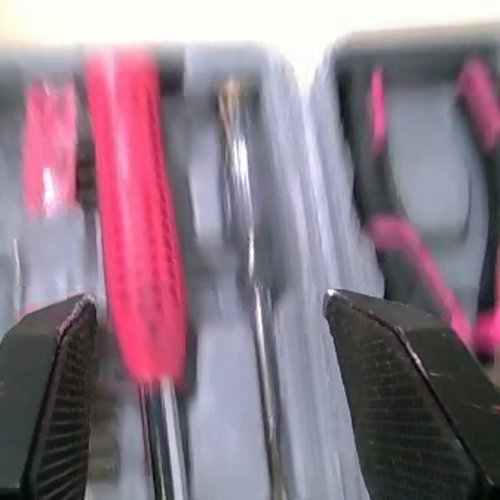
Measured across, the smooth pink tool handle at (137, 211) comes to 2.1 centimetres.
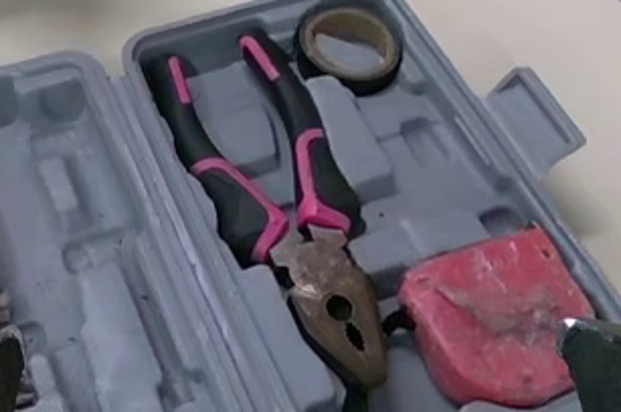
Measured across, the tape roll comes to 4.3 centimetres.
